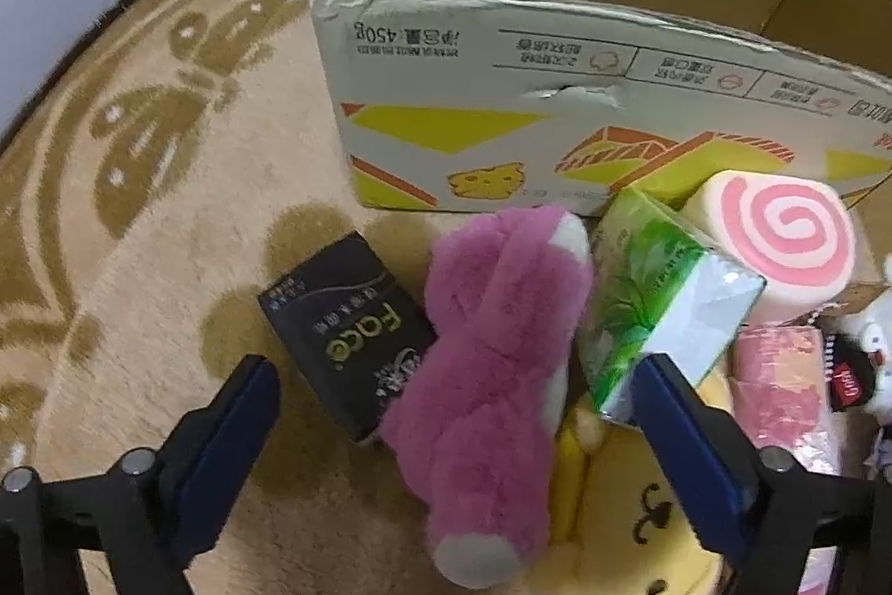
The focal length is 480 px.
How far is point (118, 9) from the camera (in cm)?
86.3
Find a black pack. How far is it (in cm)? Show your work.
Position in the image: (345, 335)
Endpoints: (301, 374), (408, 291)
Size in the image = sqrt((408 - 301)**2 + (374 - 291)**2) = 135 px
Actual size ~ 4.6 cm
Distance = focal length * actual size / size in the image = 480 * 4.6 / 135 = 16.4 cm
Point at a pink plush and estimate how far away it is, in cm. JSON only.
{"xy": [494, 343], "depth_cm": 11.8}
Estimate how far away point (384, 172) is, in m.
0.173
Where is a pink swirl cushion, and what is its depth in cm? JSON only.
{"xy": [776, 234], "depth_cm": 14.7}
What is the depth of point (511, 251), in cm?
12.6
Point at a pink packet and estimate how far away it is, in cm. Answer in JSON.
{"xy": [776, 373], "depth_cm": 15.8}
